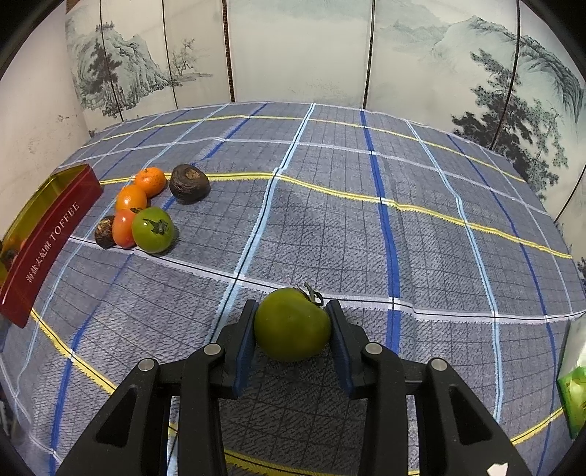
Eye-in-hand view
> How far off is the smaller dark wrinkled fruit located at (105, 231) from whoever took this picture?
Approximately 15.7 centimeters
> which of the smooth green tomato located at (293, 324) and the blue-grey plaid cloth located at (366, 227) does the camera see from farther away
The blue-grey plaid cloth
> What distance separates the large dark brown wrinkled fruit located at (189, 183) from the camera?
Approximately 18.6 centimeters
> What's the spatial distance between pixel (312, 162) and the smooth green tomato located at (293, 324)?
Approximately 20.2 centimeters
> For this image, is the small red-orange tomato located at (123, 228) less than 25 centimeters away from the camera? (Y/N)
Y
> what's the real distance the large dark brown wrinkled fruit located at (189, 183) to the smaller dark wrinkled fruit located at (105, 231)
Approximately 9.6 centimeters
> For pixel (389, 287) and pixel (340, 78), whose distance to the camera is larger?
Pixel (340, 78)
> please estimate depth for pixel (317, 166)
Approximately 23.7 centimeters
